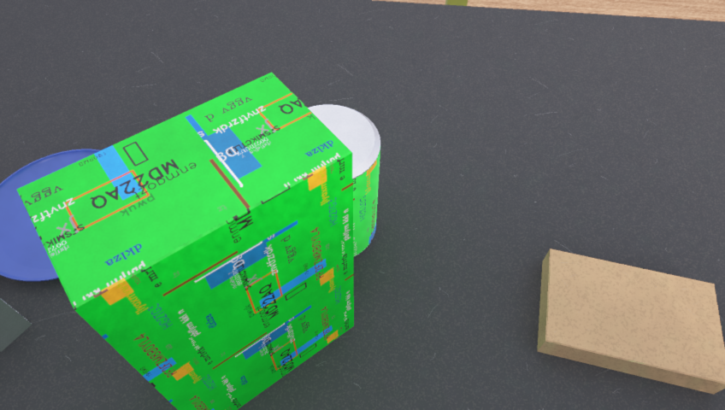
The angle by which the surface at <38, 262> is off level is 0 deg.
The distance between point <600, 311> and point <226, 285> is 10.8 inches.
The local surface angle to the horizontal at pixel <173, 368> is 90 deg.
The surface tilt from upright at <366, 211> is 0 deg.
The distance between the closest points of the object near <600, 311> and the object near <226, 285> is 5.4 inches.
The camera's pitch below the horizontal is 54 deg.
